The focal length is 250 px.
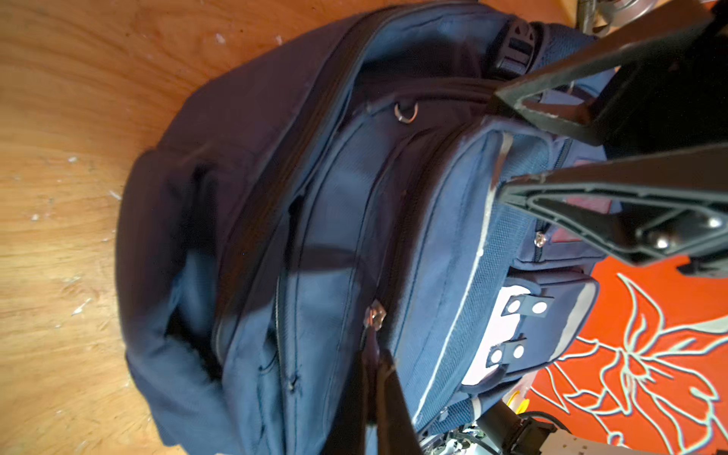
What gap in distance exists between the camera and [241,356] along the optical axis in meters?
0.096

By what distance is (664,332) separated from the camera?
0.515 metres

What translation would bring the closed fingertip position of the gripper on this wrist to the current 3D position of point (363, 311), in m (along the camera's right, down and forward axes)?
(-0.002, -0.010, 0.026)

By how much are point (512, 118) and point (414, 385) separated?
14.4 cm

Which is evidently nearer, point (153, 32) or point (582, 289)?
point (153, 32)

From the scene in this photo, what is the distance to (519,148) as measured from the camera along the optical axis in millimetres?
128

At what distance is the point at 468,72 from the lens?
162 mm

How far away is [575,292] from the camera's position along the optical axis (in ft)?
0.704

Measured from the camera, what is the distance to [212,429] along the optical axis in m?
0.113

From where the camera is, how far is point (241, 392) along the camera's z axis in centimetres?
10.2

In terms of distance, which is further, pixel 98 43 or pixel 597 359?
pixel 597 359

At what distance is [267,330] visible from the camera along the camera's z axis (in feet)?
0.348

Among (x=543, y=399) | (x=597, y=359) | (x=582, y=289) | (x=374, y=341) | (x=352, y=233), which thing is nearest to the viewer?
(x=374, y=341)

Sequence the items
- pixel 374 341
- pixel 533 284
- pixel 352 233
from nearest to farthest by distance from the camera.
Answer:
pixel 374 341 → pixel 352 233 → pixel 533 284

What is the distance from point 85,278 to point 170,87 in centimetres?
9.2

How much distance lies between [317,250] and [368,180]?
3.6 cm

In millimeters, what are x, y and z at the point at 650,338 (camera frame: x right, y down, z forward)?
(584, 233, 531)

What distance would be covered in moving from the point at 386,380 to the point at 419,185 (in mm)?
68

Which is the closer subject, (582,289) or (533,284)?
(533,284)

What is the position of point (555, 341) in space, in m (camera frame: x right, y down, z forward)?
(0.171, 0.105, 0.235)

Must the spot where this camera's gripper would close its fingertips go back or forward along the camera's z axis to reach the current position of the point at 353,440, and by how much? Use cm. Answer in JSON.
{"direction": "back", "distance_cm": 3.6}

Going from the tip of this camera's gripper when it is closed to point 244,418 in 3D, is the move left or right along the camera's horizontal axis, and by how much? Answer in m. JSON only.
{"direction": "left", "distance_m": 0.052}

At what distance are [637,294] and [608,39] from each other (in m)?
0.679

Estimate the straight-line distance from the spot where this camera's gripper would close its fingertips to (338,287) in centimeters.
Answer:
3.4

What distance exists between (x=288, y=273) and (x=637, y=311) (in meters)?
0.768

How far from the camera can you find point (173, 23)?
0.108 meters

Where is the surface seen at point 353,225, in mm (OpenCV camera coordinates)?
(-7, 2, 114)
